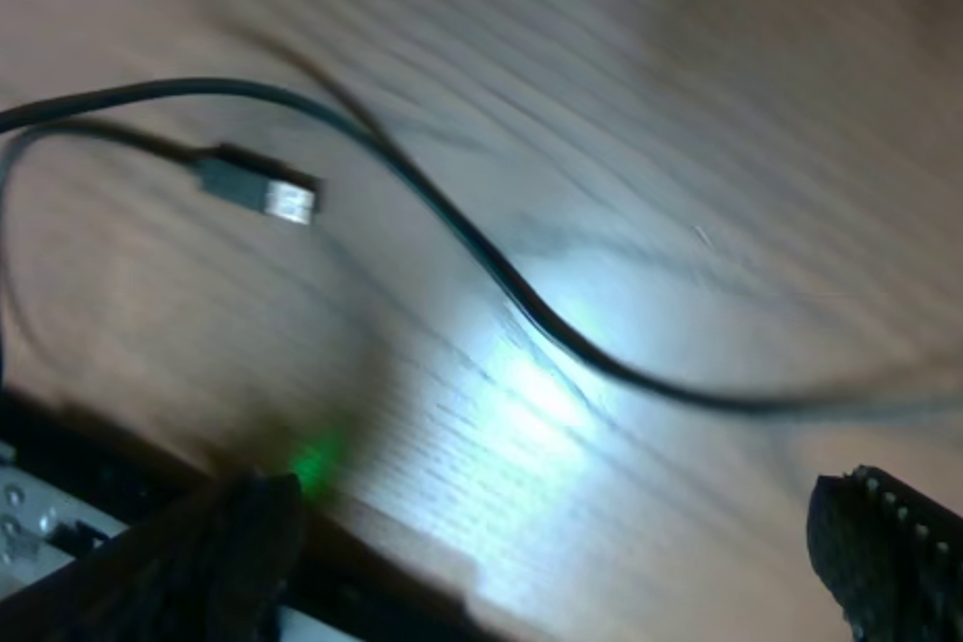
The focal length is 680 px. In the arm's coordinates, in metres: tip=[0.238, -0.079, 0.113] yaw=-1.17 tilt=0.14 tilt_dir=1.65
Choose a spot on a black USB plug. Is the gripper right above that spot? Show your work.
Black USB plug: at (246, 177)
Going straight down, the gripper lands at: (611, 218)
Offset right in the image ≈ -0.120 m
Offset up in the image ≈ 0.007 m
Image right, in the arm's axes = (cos(yaw), sin(yaw)) = (cos(-1.17), sin(-1.17)) = (0.390, -0.921)
Image up, in the arm's axes = (-sin(yaw), cos(yaw)) = (0.921, 0.390)
Move = offset right × image right + offset up × image up = -0.120 × (0.390, -0.921) + 0.007 × (0.921, 0.390) = (-0.040, 0.113) m
Target = tip + move = (0.238, -0.079) + (-0.040, 0.113) = (0.198, 0.034) m
Length of the move = √((-0.040)² + 0.113²) = 0.120 m
Lined up (within 0.02 m)? 0.120 ≥ 0.02, so no
